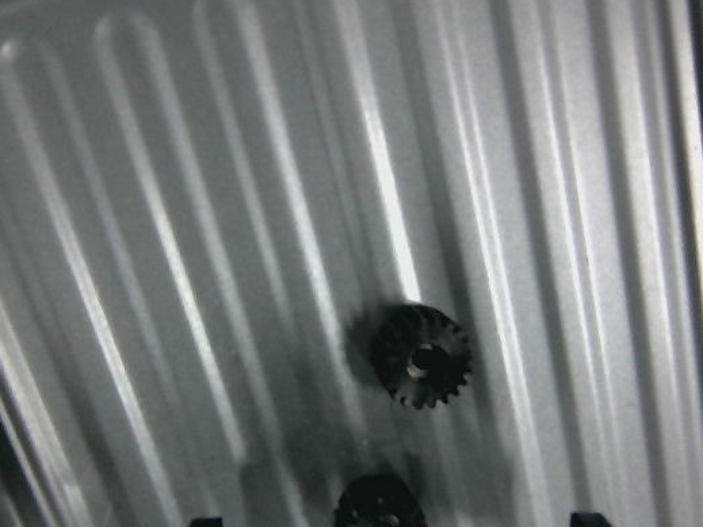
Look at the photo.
1. Can the hand, opened 3.7 centimeters, get around the small dark toothed metal gear at pixel [420, 350]? Yes or no?
yes
2. distance from camera to the small dark toothed metal gear at pixel [420, 350]?
14.4 centimeters
